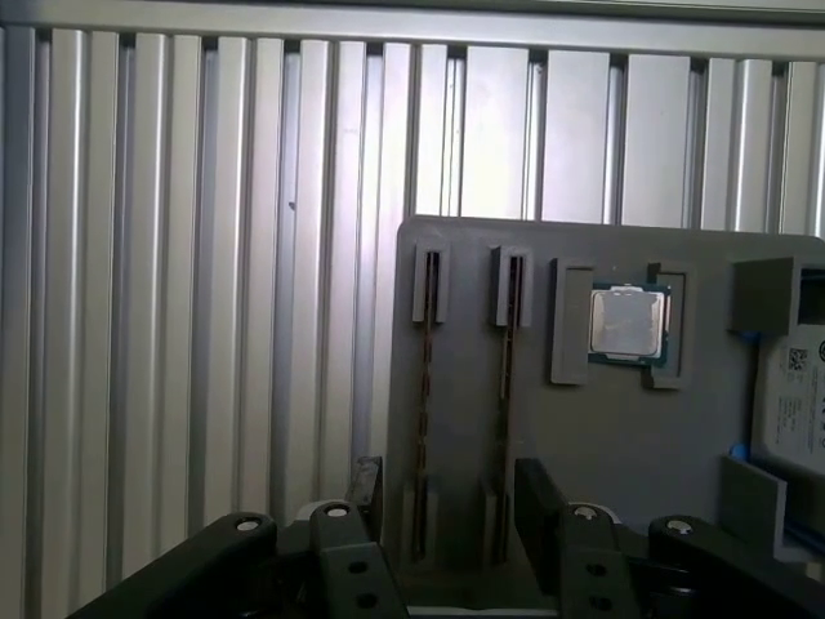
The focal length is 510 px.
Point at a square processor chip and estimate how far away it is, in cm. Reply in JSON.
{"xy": [628, 312], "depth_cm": 23.0}
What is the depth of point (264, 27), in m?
0.243
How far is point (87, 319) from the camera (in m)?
0.245
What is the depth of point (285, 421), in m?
0.247
